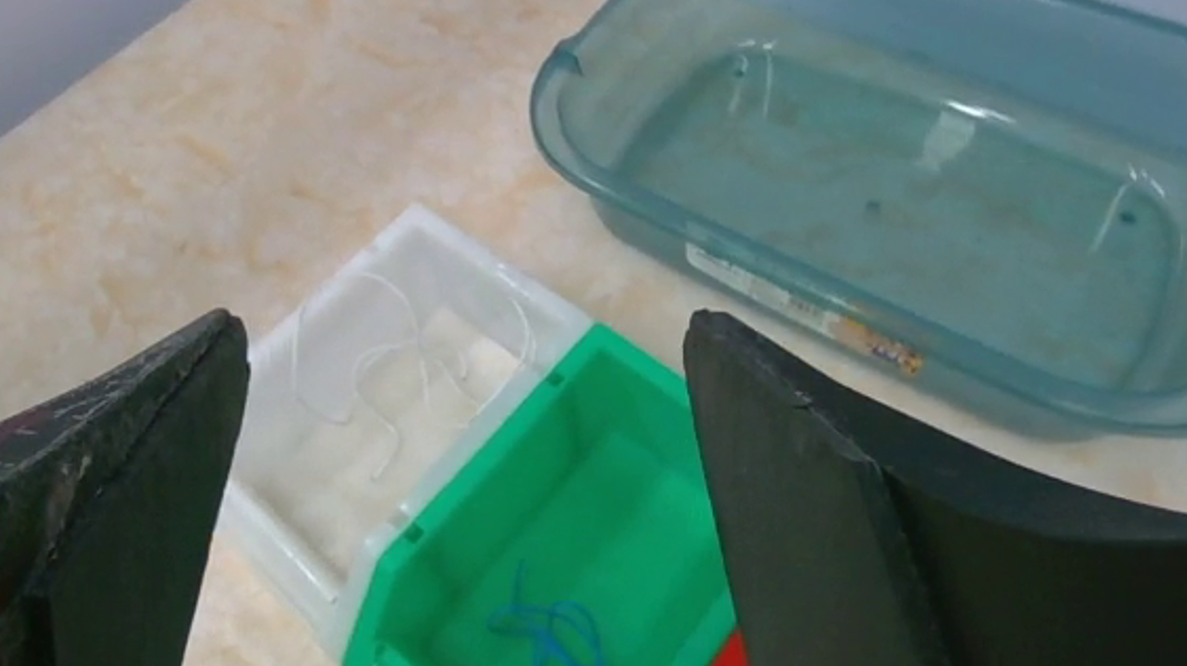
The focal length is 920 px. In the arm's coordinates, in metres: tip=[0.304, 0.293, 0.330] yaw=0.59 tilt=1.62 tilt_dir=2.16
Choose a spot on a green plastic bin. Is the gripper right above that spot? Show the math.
Green plastic bin: pixel (576, 502)
Spot straight below the gripper: below the picture
Offset right in the picture: about 0.007 m
Offset up in the picture: about 0.108 m
Picture right, in the arm's axes = (cos(yaw), sin(yaw)) = (cos(0.59), sin(0.59)) = (0.831, 0.556)
Picture up, in the arm's axes = (-sin(yaw), cos(yaw)) = (-0.556, 0.831)
Move = offset right * picture right + offset up * picture up = 0.007 * (0.831, 0.556) + 0.108 * (-0.556, 0.831) = (-0.054, 0.094) m
Goal = tip + move = (0.304, 0.293) + (-0.054, 0.094) = (0.250, 0.387) m
Length of the move = sqrt((-0.054)^2 + 0.094^2) = 0.108 m
Lined up (within 0.02 m)? 0.108 >= 0.02, so no
